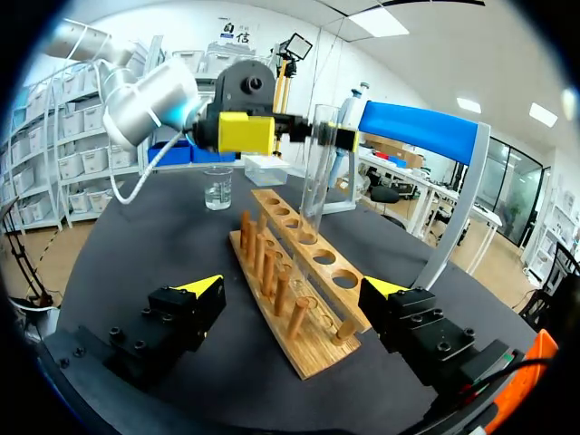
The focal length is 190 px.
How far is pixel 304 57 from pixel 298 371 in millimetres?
2073

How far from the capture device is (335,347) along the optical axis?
14.9cm

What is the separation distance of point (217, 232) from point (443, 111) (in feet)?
20.942

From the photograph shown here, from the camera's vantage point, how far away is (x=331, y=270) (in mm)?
152

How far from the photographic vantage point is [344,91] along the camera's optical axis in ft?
8.379

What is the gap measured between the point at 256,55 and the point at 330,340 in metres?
2.627

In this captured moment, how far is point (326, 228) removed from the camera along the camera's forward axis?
388 millimetres

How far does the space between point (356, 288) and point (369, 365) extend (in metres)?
0.103

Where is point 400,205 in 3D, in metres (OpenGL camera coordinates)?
(1.894, 0.120, -3.043)

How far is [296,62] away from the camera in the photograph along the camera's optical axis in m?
1.996

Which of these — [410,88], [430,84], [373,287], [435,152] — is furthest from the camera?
[410,88]

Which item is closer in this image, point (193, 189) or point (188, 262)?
point (188, 262)

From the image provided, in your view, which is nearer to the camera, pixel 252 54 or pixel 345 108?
pixel 345 108

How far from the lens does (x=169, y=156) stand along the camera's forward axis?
1.369m

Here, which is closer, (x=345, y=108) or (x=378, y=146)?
(x=345, y=108)

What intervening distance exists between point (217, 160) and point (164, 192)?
129.8 centimetres

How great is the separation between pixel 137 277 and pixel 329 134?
289mm

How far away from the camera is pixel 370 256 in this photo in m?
0.318

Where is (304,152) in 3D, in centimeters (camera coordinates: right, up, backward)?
(16.2, 86.8, -271.2)

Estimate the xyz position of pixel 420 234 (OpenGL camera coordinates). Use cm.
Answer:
(159.8, -28.0, -201.4)

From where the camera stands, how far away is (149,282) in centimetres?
18.8

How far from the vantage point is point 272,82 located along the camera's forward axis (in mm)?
195

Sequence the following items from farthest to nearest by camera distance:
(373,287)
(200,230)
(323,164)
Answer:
(200,230) > (323,164) > (373,287)
